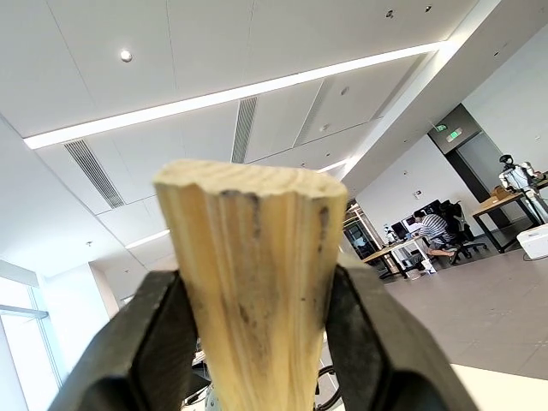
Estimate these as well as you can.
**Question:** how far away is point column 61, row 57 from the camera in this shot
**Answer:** Approximately 147.2 cm.

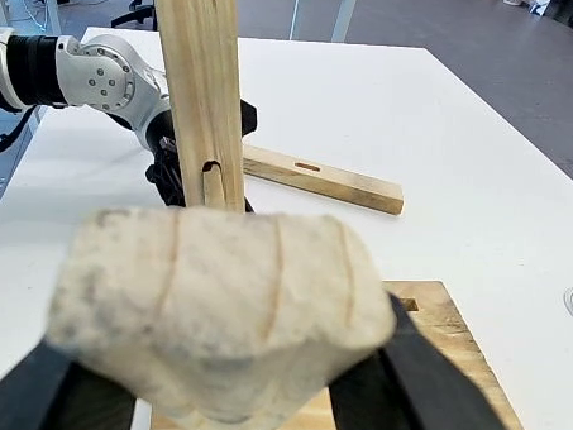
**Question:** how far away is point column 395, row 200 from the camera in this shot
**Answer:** Approximately 40.2 cm.

